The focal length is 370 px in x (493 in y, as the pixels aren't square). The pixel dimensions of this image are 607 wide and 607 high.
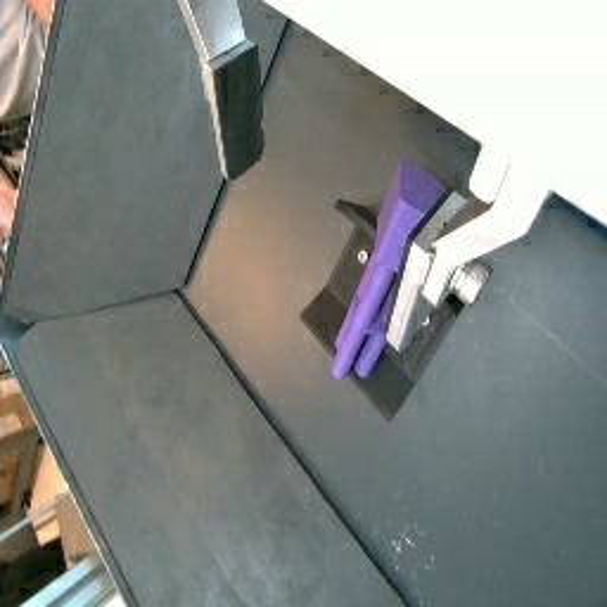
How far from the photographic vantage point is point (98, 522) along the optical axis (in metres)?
0.414

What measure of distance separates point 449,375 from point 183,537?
12.27 inches

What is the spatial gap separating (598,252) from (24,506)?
122.32 inches

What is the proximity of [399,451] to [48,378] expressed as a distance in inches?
17.39

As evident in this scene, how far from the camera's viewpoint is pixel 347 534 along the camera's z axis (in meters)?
0.407

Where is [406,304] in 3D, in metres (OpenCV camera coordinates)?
(0.038, 0.000, 0.127)

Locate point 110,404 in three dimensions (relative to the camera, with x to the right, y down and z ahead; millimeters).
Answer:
(-234, 95, 463)

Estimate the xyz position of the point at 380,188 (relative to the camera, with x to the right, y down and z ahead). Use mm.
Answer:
(85, -87, 373)

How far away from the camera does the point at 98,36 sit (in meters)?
0.389

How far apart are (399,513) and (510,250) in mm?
227

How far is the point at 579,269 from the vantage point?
0.975ft

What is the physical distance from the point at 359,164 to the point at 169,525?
0.361m

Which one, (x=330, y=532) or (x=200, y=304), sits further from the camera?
(x=200, y=304)

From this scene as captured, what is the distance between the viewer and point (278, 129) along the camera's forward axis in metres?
0.426

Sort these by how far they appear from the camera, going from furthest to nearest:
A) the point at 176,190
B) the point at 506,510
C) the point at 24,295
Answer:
1. the point at 24,295
2. the point at 176,190
3. the point at 506,510

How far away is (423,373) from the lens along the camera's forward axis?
14.41 inches

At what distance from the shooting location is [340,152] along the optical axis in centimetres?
39.1

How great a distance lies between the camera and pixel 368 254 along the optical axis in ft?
1.228

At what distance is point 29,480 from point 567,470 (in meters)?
2.996

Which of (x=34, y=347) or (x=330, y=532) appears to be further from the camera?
(x=34, y=347)

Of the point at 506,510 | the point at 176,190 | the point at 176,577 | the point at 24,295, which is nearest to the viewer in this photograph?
the point at 506,510

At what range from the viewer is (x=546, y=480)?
320mm

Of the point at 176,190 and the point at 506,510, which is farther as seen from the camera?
the point at 176,190
